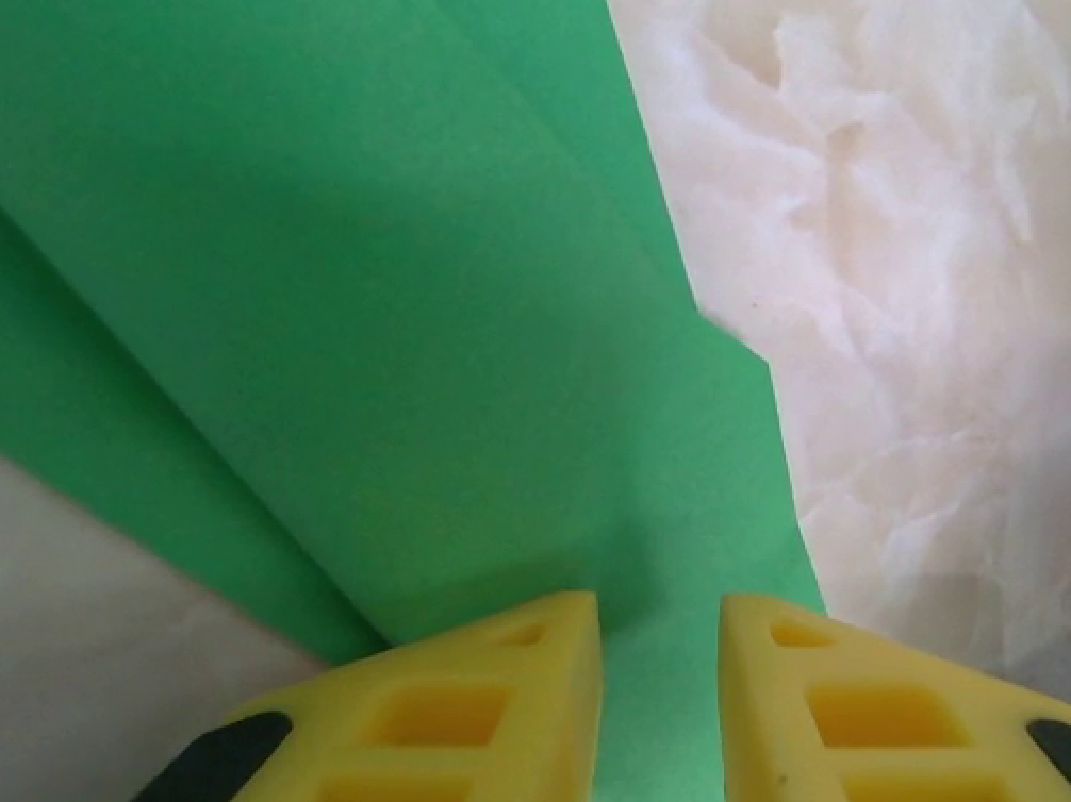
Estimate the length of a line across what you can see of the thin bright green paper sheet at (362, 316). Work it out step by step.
True size ~ 4.8 cm
Edges: (215, 450), (592, 109)
Size in pixels = sqrt((592 - 215)**2 + (450 - 109)**2) = 508 px
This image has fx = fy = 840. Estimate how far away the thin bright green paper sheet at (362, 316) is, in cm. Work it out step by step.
Depth = focal length * true size / size in pixels = 840 * 4.8 / 508 = 7.9 cm
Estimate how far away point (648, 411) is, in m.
0.095
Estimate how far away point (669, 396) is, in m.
0.097
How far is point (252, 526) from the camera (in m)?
0.071
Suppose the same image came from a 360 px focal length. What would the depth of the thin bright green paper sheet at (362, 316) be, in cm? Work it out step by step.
Depth = focal length * true size / size in pixels = 360 * 4.8 / 508 = 3.4 cm
